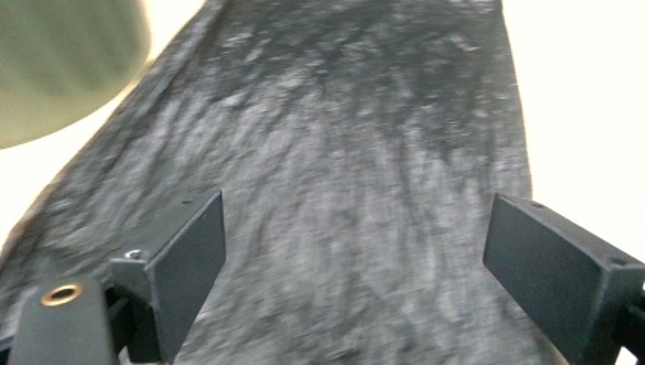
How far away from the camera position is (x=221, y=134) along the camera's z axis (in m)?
0.176

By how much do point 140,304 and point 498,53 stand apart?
24.8 centimetres

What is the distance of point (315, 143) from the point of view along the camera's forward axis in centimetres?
17.4

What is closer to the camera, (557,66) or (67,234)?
(67,234)

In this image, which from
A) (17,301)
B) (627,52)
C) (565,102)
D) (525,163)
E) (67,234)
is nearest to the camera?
(17,301)

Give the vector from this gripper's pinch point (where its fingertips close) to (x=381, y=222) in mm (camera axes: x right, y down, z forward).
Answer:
(18, 9, 37)

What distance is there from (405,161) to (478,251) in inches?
2.14

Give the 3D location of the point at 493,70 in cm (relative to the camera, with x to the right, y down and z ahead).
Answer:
(11.1, -7.3, 21.1)

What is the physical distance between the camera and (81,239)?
141 millimetres

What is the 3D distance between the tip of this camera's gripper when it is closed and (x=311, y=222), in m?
0.040

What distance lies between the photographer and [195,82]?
19.9cm

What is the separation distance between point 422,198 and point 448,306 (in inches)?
1.95

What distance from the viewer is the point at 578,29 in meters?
0.240

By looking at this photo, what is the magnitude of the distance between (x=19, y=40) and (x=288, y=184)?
0.434ft

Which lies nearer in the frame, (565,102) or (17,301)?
(17,301)

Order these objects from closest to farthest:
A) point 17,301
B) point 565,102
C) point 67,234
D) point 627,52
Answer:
point 17,301 → point 67,234 → point 565,102 → point 627,52

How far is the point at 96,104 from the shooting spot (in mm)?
183

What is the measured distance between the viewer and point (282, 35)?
0.228 meters

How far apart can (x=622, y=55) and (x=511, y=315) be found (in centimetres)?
21.3

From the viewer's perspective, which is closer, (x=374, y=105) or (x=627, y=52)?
(x=374, y=105)

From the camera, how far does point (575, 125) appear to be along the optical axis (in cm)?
18.5

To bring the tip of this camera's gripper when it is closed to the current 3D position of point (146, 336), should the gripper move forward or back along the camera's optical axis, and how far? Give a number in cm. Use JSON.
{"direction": "back", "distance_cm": 5.1}

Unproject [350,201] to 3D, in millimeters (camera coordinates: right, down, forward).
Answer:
(14, 8, 155)

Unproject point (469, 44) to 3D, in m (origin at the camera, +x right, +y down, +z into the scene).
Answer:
(0.102, -0.096, 0.226)

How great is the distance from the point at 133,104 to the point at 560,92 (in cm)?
25.4

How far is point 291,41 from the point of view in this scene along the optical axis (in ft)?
0.734

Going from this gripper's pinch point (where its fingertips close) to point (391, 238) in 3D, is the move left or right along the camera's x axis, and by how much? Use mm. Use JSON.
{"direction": "right", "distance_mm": 22}
